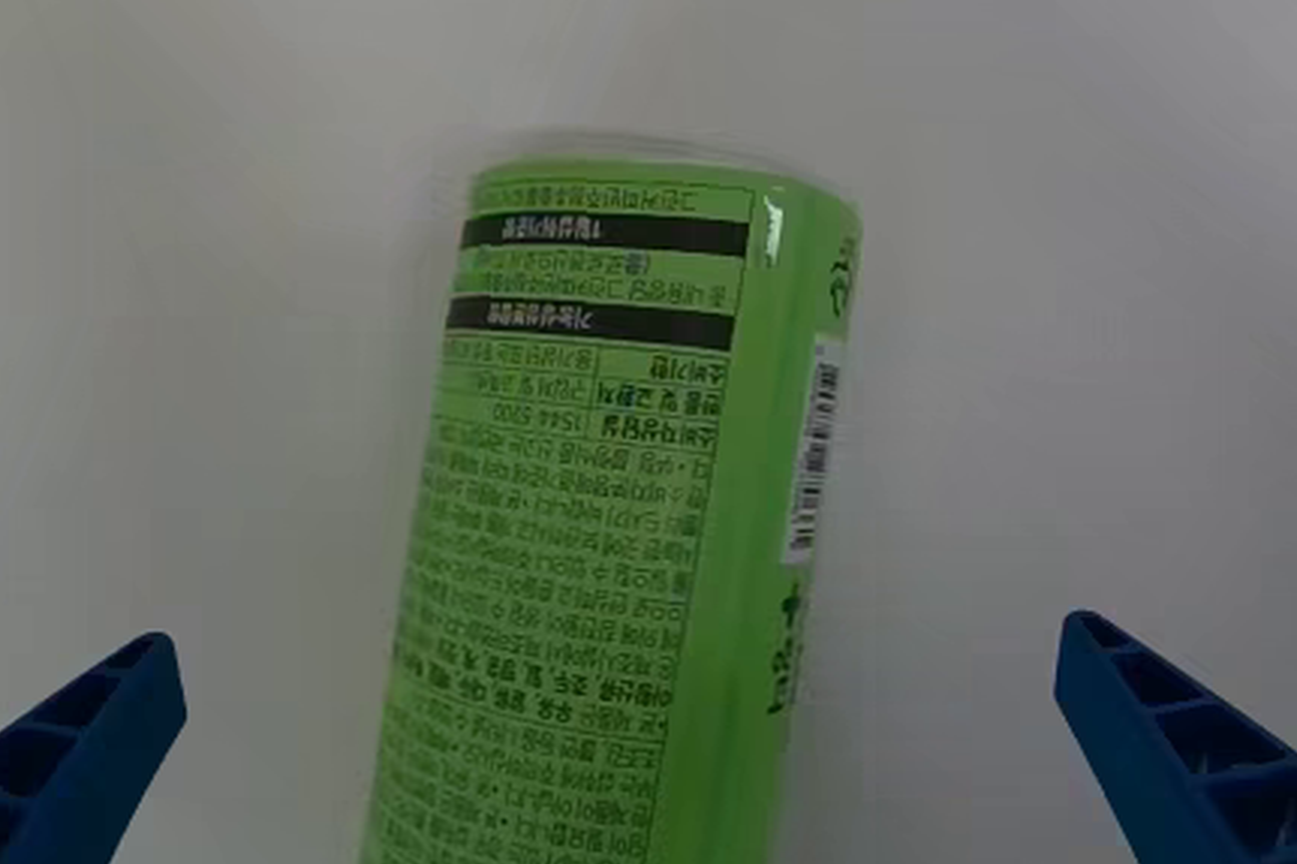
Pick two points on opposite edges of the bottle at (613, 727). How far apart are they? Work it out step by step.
Real span ≈ 5.9 cm
Edges: (386, 692), (784, 754)
Span in the image = √((784 − 386)² + (754 − 692)²) = 403 px
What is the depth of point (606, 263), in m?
0.16
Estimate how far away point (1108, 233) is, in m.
0.22
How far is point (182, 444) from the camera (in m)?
0.21
